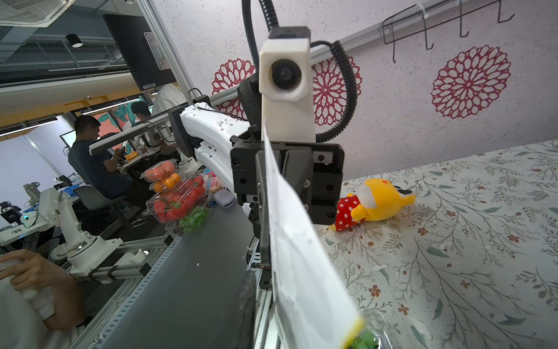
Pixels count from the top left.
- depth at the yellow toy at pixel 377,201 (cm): 42.4
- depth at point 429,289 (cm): 32.1
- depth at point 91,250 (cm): 74.2
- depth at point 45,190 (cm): 65.9
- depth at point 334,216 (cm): 16.7
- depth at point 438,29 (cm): 48.4
